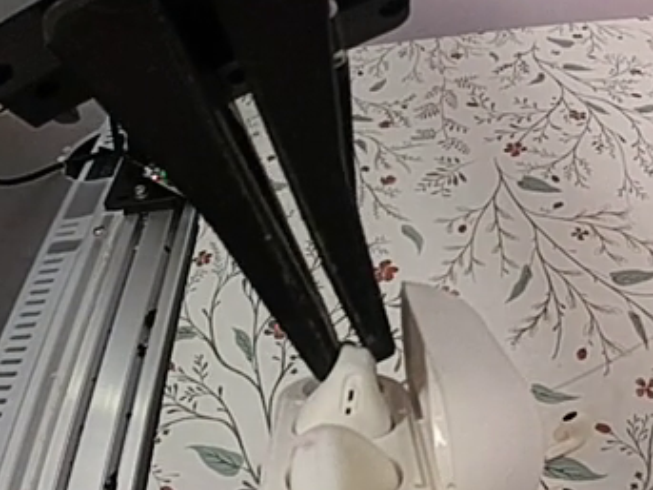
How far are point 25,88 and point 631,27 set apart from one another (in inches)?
26.62

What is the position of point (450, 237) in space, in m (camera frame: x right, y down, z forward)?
(0.082, -0.005, 0.426)

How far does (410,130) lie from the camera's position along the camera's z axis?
1.751 ft

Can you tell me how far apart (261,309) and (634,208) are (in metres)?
0.262

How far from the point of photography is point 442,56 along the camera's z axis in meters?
0.633

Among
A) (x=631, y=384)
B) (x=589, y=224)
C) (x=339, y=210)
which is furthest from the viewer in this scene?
(x=589, y=224)

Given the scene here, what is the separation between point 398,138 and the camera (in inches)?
20.86

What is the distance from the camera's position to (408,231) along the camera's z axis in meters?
0.440

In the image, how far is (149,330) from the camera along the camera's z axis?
1.330 feet

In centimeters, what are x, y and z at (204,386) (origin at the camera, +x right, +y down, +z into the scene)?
(-7.0, 8.1, 36.4)

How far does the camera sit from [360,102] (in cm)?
58.7

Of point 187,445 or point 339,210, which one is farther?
point 187,445

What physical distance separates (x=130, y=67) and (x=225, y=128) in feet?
0.060

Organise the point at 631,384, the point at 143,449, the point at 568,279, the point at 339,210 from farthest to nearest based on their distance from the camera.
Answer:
the point at 568,279
the point at 143,449
the point at 631,384
the point at 339,210

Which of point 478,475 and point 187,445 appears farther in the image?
point 187,445

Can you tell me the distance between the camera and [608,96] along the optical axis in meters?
0.531

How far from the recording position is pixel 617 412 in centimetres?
30.5

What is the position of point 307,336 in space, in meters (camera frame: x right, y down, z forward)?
(-0.003, 0.015, 0.107)

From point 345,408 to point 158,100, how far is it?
0.056m

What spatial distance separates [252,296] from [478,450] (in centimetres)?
34.2

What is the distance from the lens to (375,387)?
0.331 ft

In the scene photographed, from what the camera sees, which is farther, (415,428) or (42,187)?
(42,187)
